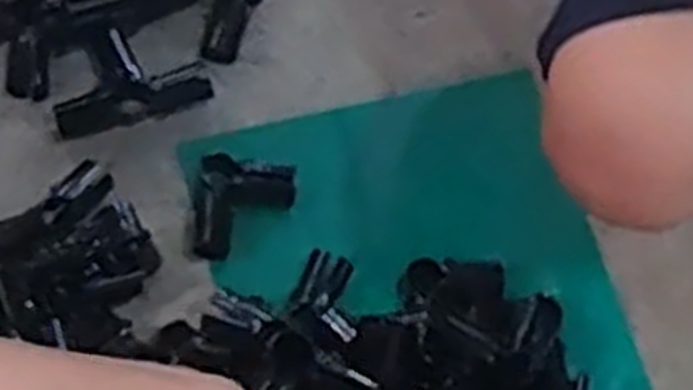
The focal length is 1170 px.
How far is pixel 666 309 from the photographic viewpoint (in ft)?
3.25

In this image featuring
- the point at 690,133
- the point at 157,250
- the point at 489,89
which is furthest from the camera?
the point at 489,89

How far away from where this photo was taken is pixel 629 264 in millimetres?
1011

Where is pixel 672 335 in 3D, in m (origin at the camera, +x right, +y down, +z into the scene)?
(0.265, 0.115, 0.985)

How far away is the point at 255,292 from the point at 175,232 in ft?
0.27

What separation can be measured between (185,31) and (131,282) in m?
0.24

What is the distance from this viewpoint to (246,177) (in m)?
0.95

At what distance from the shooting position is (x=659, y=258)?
39.56 inches

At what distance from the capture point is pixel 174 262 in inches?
36.52

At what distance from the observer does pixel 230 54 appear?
99.3cm

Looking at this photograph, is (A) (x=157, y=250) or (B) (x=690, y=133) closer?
(B) (x=690, y=133)

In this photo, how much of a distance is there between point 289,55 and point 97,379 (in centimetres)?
63.5

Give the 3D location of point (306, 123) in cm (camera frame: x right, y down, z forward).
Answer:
(-3.4, -6.0, 99.1)

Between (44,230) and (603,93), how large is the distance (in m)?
0.45

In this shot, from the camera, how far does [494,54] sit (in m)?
1.03

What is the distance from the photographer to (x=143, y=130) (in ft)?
3.13

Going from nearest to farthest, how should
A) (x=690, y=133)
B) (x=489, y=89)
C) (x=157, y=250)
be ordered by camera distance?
(x=690, y=133)
(x=157, y=250)
(x=489, y=89)

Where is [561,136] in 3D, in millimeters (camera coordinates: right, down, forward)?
(122, -33, 685)

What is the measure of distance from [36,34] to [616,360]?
0.54 m

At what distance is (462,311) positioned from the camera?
880 millimetres

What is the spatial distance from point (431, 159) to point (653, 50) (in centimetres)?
35.7

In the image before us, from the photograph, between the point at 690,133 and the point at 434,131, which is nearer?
the point at 690,133

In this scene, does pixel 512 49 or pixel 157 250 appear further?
pixel 512 49
